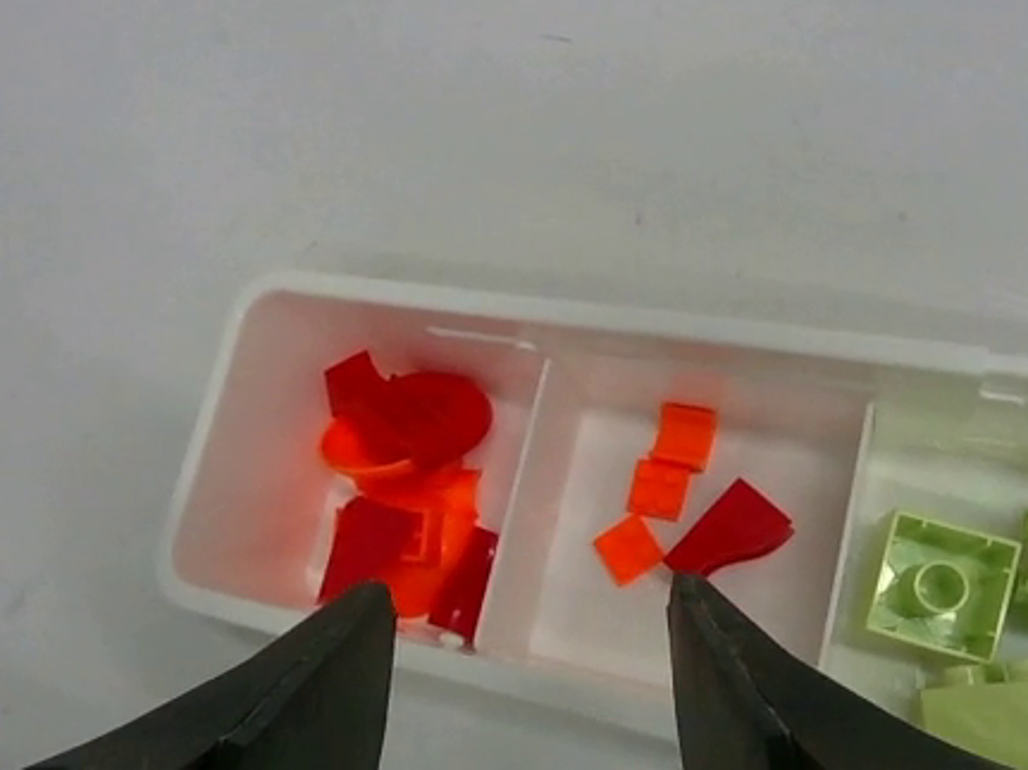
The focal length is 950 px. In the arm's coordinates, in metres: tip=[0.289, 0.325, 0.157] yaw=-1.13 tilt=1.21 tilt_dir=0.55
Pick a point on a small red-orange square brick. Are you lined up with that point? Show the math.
Small red-orange square brick: at (688, 427)
Spot straight below the gripper: (682, 679)
Gap right in the picture ≈ 0.008 m
Gap up in the picture ≈ 0.070 m
Picture right, in the arm's axes = (cos(yaw), sin(yaw)) = (cos(-1.13), sin(-1.13)) = (0.427, -0.904)
Picture up, in the arm's axes = (-sin(yaw), cos(yaw)) = (0.904, 0.427)
Move = gap right × picture right + gap up × picture up = 0.008 × (0.427, -0.904) + 0.070 × (0.904, 0.427) = (0.067, 0.023) m
New position = tip + move = (0.289, 0.325) + (0.067, 0.023) = (0.356, 0.348) m
Distance to move = √(0.067² + 0.023²) = 0.071 m
Lined up (within 0.02 m)? 0.071 ≥ 0.02, so no
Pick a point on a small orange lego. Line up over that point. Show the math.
Small orange lego: at (630, 551)
Spot straight below the gripper: (682, 679)
Gap right in the picture ≈ -0.011 m
Gap up in the picture ≈ 0.035 m
Picture right, in the arm's axes = (cos(yaw), sin(yaw)) = (cos(-1.13), sin(-1.13)) = (0.427, -0.904)
Picture up, in the arm's axes = (-sin(yaw), cos(yaw)) = (0.904, 0.427)
Move = gap right × picture right + gap up × picture up = -0.011 × (0.427, -0.904) + 0.035 × (0.904, 0.427) = (0.027, 0.025) m
New position = tip + move = (0.289, 0.325) + (0.027, 0.025) = (0.316, 0.350) m
Distance to move = √(0.027² + 0.025²) = 0.037 m
Lined up before the move (within 0.02 m)? 0.037 ≥ 0.02, so no
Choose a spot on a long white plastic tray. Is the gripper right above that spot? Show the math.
Long white plastic tray: at (869, 404)
Spot straight below the gripper: (682, 679)
Gap right in the picture ≈ 0.058 m
Gap up in the picture ≈ 0.060 m
Picture right, in the arm's axes = (cos(yaw), sin(yaw)) = (cos(-1.13), sin(-1.13)) = (0.427, -0.904)
Picture up, in the arm's axes = (-sin(yaw), cos(yaw)) = (0.904, 0.427)
Move = gap right × picture right + gap up × picture up = 0.058 × (0.427, -0.904) + 0.060 × (0.904, 0.427) = (0.079, -0.027) m
New position = tip + move = (0.289, 0.325) + (0.079, -0.027) = (0.368, 0.298) m
Distance to move = √(0.079² + (-0.027)²) = 0.083 m
Lined up (within 0.02 m)? 0.083 ≥ 0.02, so no
